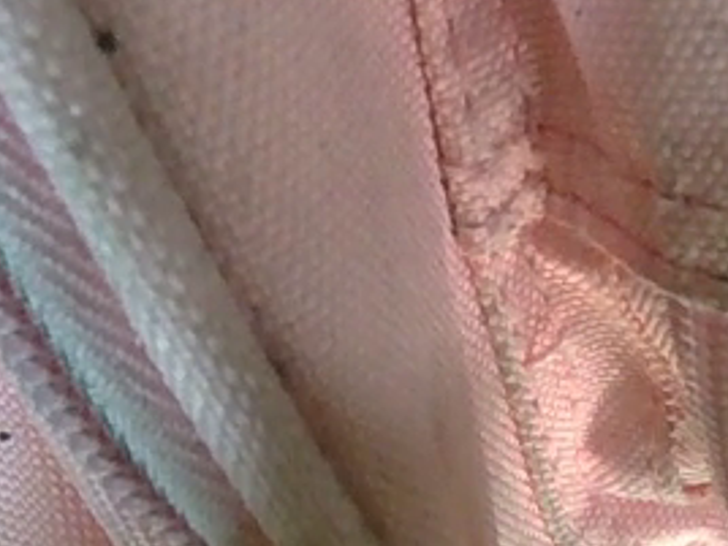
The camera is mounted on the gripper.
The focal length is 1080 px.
greater camera distance (the point at 33,539, the point at 158,297) ... the point at 33,539
the point at 582,23 depth ... 3.5 inches
the point at 596,463 vs the point at 164,487 farther ... the point at 596,463
